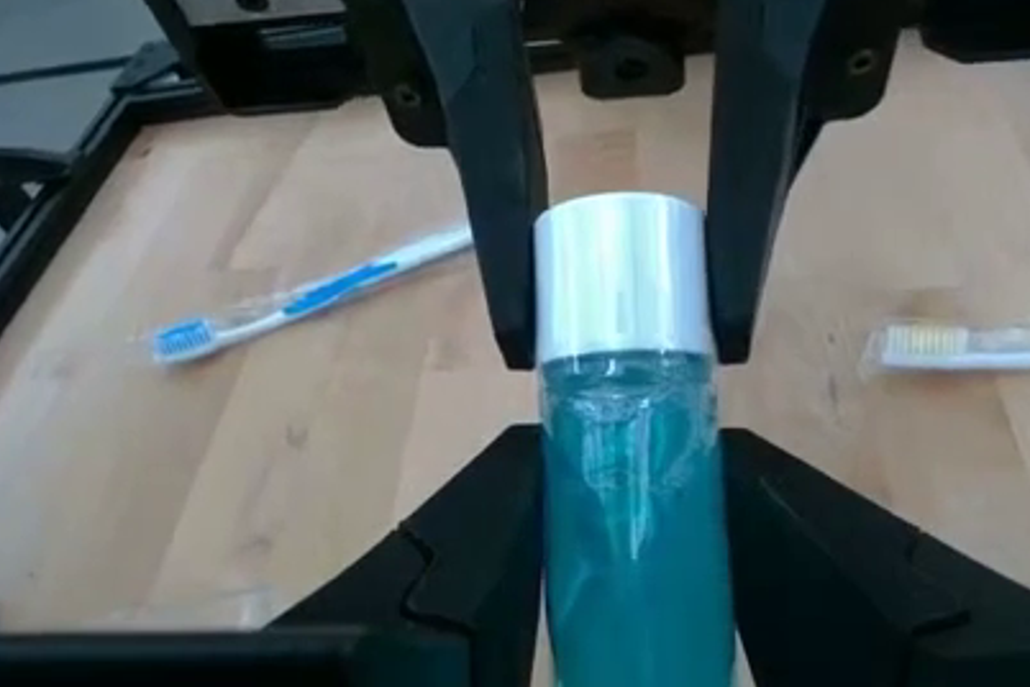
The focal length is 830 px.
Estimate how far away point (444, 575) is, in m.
0.07
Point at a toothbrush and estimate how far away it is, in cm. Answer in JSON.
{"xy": [193, 339], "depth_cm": 40.0}
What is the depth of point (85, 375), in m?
0.41
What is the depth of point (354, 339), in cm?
39.4
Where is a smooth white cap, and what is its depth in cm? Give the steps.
Pixel: (613, 239)
Opposite edges: (535, 280), (704, 272)
Span in the image = √((704 - 535)² + (280 - 272)²) = 169 px
Actual span ≈ 2.1 cm
Depth = focal length × actual span / span in the image = 830 × 2.1 / 169 = 10.3 cm
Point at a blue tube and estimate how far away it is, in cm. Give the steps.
Pixel: (641, 634)
Opposite edges: (547, 564), (726, 554)
Span in the image = √((726 - 547)² + (564 - 554)²) = 179 px
Actual span ≈ 2.0 cm
Depth = focal length × actual span / span in the image = 830 × 2.0 / 179 = 9.3 cm
